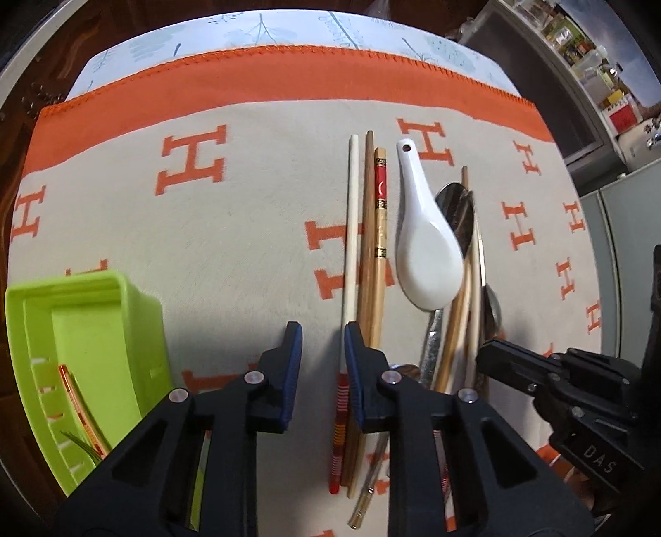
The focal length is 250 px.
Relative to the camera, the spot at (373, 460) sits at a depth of 12.3 cm.
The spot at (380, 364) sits 8.7 cm from the camera.
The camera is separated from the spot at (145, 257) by 12.2 cm.
